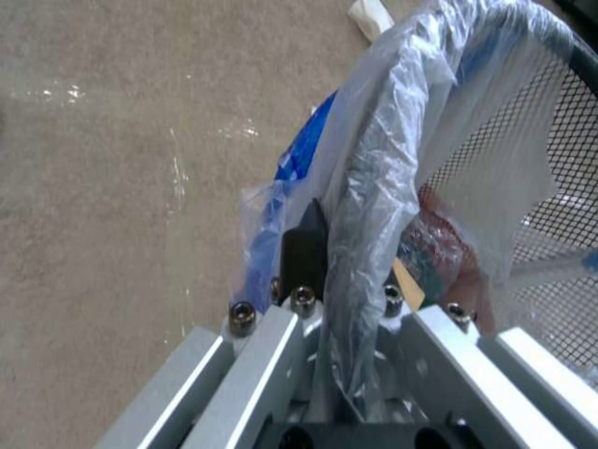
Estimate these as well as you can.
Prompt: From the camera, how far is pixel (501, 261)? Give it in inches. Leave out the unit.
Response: 8.1

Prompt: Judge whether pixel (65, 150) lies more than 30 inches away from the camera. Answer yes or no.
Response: No

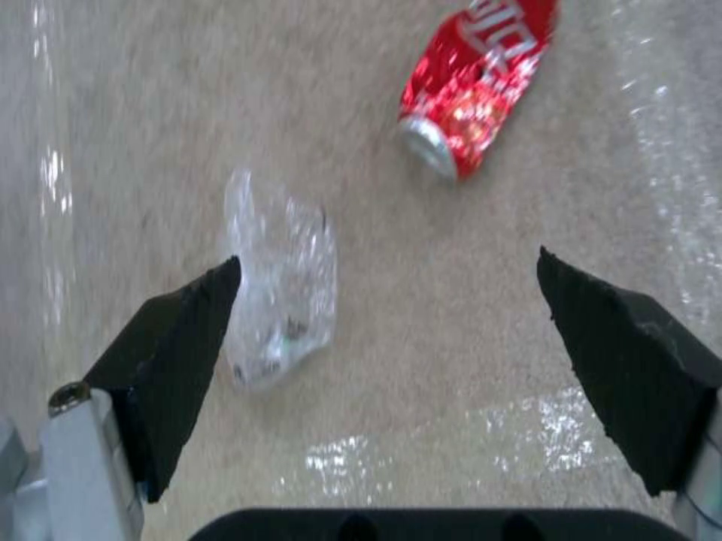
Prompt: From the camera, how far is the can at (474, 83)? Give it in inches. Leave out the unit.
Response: 10.4

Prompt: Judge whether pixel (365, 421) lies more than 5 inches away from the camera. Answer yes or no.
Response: Yes

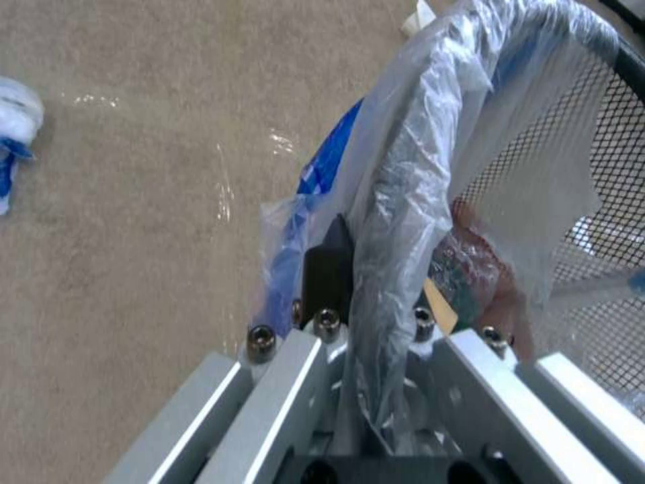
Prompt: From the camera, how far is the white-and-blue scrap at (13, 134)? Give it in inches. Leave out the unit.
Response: 16.1

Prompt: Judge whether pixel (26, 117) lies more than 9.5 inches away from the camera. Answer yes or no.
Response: Yes

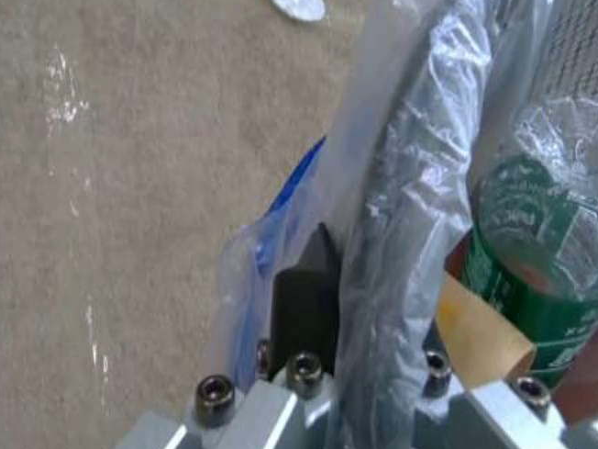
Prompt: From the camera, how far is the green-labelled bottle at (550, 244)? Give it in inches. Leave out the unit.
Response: 5.6

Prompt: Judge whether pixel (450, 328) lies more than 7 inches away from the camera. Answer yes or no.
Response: No

